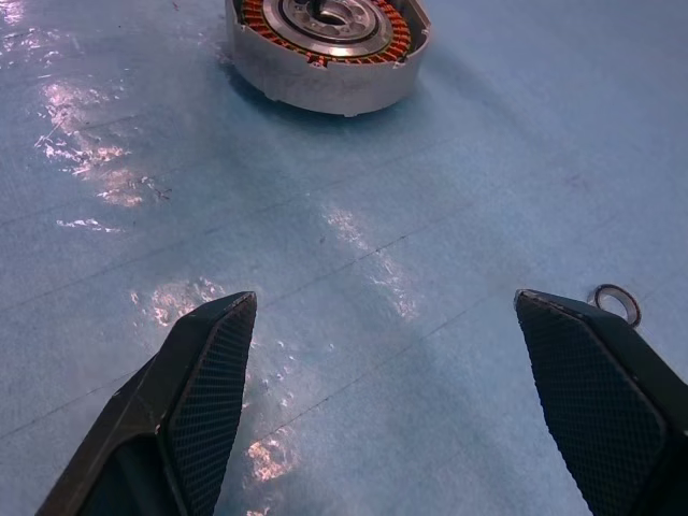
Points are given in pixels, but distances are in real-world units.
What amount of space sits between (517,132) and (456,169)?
5.3 cm

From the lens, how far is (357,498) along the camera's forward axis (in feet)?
0.399

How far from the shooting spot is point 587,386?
0.075m

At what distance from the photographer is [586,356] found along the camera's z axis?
0.076 m

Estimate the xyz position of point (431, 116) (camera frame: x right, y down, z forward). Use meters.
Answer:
(0.048, -0.073, 0.219)

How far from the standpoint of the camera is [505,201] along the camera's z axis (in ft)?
0.643

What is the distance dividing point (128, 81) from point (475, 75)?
7.31 inches

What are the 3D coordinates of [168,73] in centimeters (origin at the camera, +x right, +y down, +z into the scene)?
(-8.1, -8.8, 20.1)

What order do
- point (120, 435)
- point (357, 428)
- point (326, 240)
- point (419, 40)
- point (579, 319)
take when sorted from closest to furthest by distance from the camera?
point (120, 435)
point (579, 319)
point (357, 428)
point (326, 240)
point (419, 40)

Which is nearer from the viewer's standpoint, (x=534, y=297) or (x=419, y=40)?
(x=534, y=297)

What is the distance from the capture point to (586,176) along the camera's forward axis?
21.7cm

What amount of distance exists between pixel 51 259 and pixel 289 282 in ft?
0.264

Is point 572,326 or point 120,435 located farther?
point 572,326

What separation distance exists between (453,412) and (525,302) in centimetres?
5.8

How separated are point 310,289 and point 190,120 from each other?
0.317 ft

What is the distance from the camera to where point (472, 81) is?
0.797 feet

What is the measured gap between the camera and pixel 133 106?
0.185 meters

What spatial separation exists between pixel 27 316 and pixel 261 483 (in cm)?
8.9

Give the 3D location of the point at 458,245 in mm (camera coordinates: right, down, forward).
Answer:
(50, -5, 177)

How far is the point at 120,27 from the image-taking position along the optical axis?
0.211m

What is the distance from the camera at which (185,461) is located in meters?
0.063

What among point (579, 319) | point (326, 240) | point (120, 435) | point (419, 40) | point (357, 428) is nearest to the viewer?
point (120, 435)
